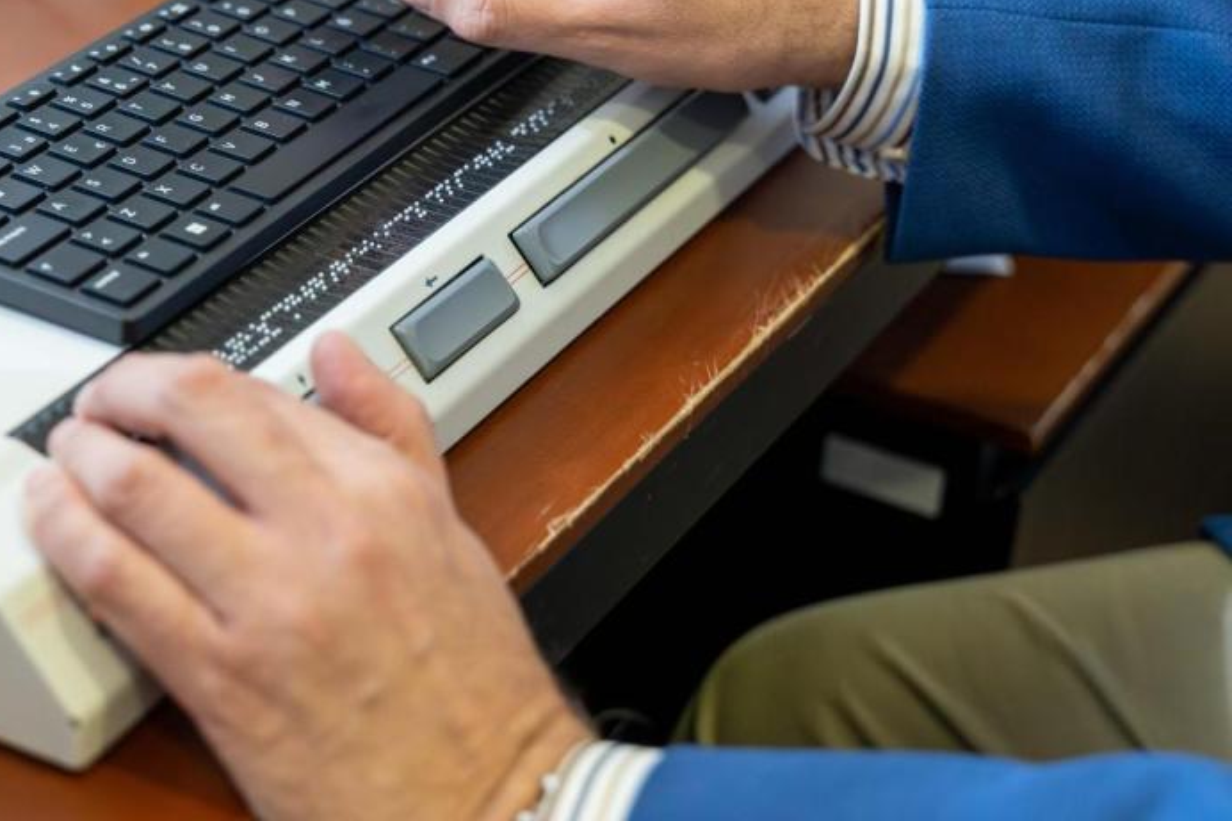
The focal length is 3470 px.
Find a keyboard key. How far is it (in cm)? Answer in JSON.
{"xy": [335, 136], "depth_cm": 106.7}
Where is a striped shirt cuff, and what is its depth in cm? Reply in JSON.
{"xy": [876, 63], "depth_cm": 114.7}
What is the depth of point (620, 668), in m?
1.66
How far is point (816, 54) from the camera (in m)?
1.14
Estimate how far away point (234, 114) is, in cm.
107.0
